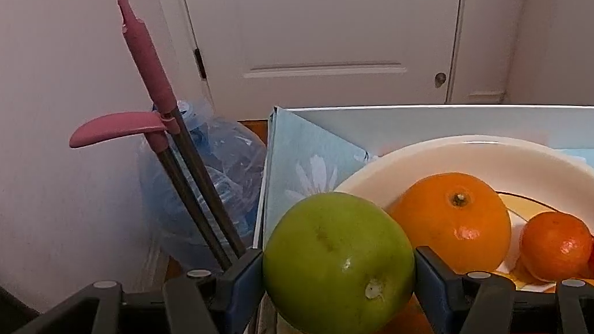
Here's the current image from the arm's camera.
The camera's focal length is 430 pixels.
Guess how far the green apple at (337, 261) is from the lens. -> About 4.8 inches
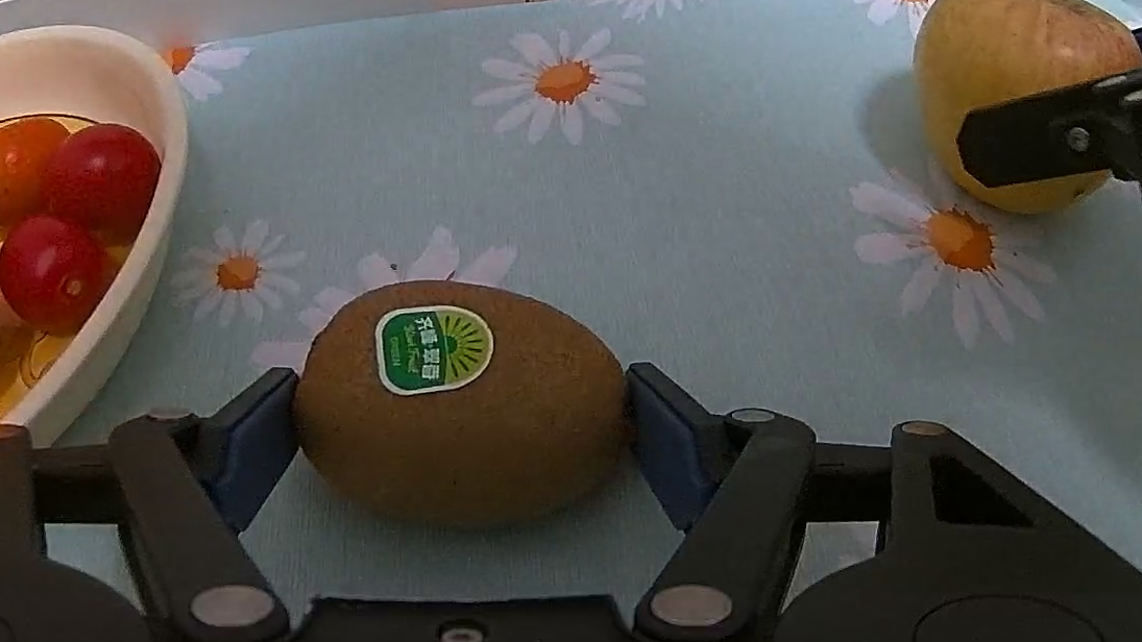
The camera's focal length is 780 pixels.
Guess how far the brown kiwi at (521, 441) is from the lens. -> About 4.9 inches
